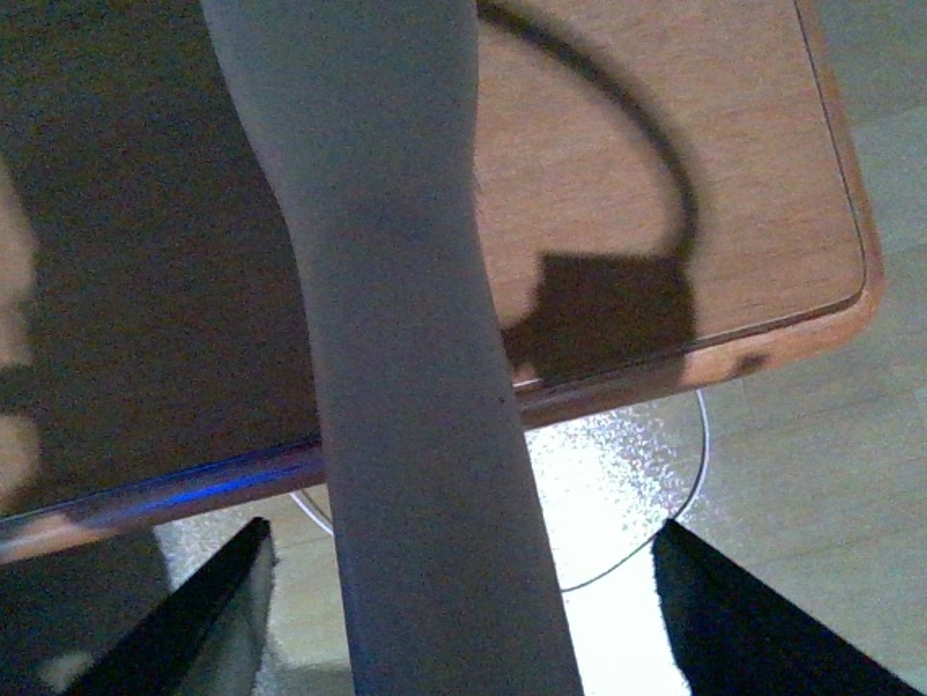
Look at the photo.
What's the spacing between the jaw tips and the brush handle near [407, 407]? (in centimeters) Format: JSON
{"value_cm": 2.8}
